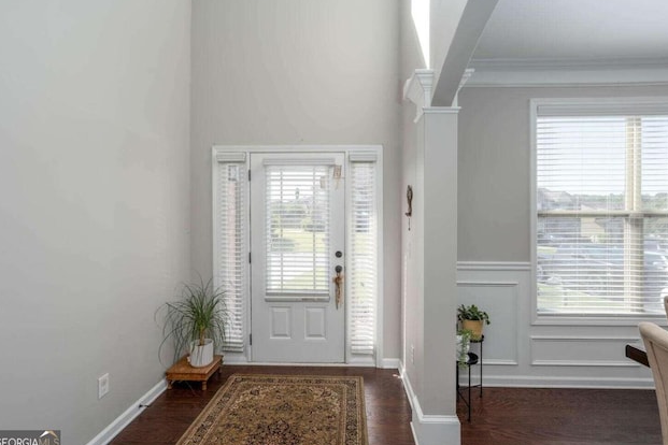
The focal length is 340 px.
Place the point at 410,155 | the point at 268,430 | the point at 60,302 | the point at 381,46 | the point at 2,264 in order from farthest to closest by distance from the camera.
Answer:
the point at 381,46 → the point at 410,155 → the point at 268,430 → the point at 60,302 → the point at 2,264

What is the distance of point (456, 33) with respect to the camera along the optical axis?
1.46 meters

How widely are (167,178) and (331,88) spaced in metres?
1.73

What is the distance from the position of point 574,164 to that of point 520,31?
1260mm

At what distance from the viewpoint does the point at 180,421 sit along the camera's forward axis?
2391 millimetres

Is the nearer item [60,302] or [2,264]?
[2,264]

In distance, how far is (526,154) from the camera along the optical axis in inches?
114

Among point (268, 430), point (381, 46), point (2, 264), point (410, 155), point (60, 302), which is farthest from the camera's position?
point (381, 46)

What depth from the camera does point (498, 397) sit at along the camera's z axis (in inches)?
107

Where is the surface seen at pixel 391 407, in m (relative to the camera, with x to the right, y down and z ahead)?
(0.43, 1.41, 2.55)

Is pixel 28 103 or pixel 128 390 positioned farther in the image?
pixel 128 390

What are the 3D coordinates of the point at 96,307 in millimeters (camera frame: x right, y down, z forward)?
(-1484, 534, 2115)

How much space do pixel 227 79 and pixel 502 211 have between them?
9.39ft

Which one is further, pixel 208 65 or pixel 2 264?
pixel 208 65

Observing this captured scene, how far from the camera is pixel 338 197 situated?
129 inches

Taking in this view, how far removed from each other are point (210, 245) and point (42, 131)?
1742 millimetres

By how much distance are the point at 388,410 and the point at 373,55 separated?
10.2 feet

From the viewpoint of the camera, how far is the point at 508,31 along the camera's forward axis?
2.45 m

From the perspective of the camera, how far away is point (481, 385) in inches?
105

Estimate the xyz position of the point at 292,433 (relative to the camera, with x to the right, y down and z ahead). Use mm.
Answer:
(-273, 1382, 2198)

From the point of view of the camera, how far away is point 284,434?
7.17ft

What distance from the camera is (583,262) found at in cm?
294

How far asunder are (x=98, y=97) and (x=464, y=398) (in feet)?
11.1
